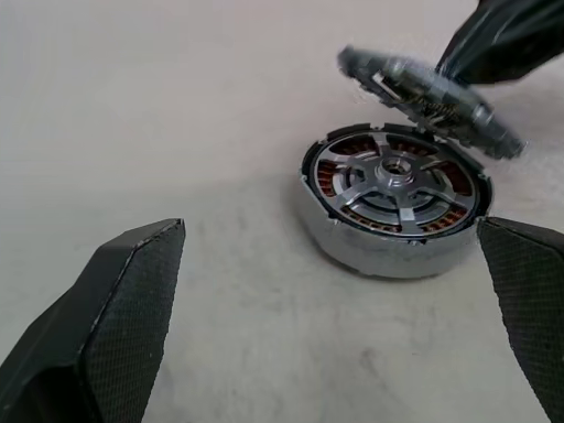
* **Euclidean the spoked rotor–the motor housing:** 1.7 in
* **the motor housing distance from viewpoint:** 6.5 in
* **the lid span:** 3.2 in
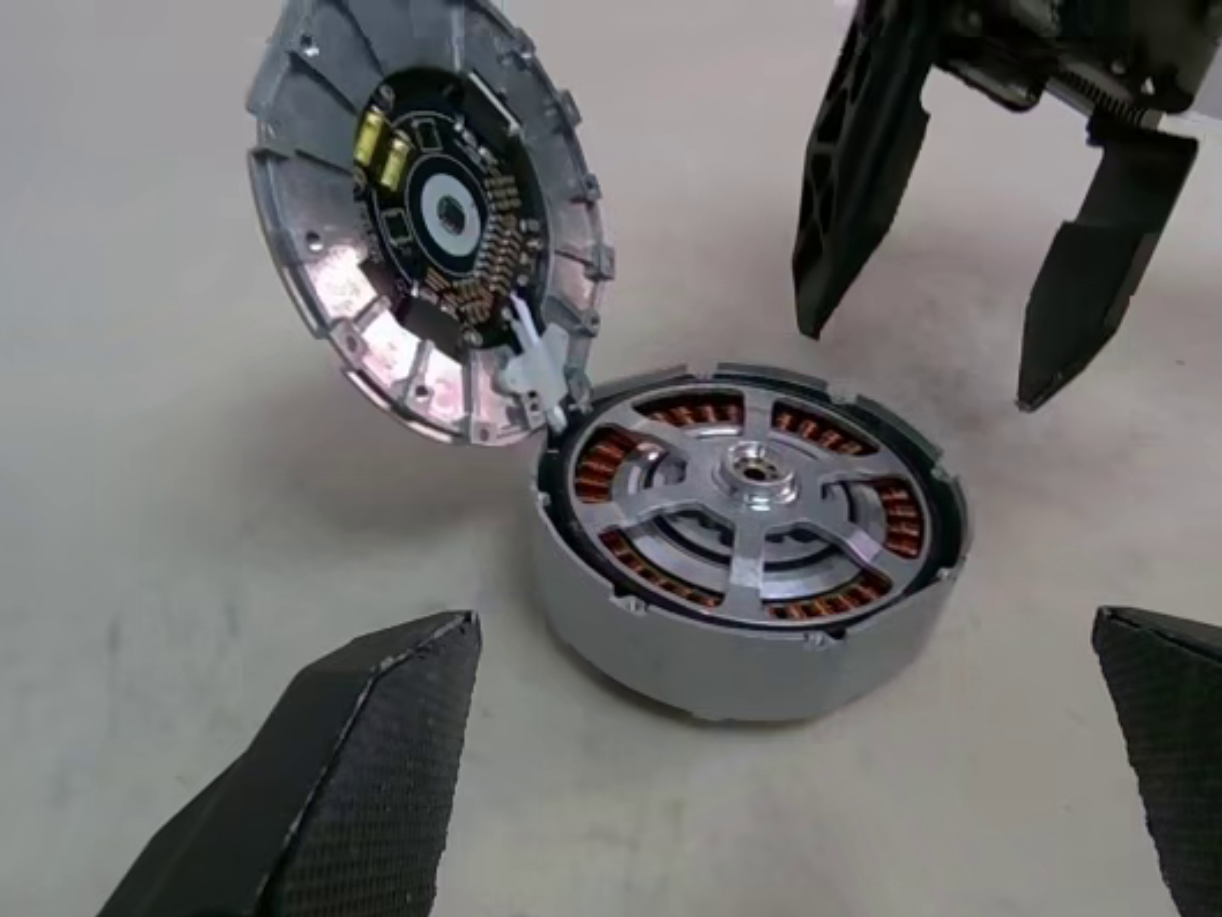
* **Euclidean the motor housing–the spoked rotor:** 1.5 in
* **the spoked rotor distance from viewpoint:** 7.2 in
